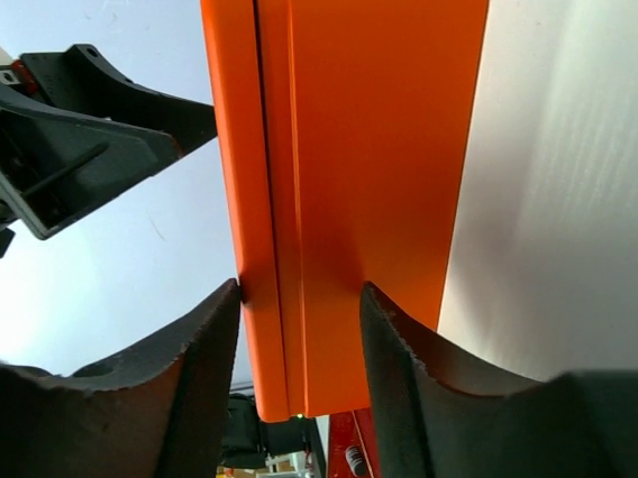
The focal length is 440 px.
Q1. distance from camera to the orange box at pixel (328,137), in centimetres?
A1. 12.2 centimetres.

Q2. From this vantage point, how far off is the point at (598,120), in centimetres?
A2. 8.3 centimetres.

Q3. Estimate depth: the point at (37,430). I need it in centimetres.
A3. 4.2 centimetres.

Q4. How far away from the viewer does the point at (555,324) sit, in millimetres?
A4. 102 millimetres.

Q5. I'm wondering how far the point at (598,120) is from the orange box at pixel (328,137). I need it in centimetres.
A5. 6.3 centimetres.

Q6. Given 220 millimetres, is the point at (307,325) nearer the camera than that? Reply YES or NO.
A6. YES.

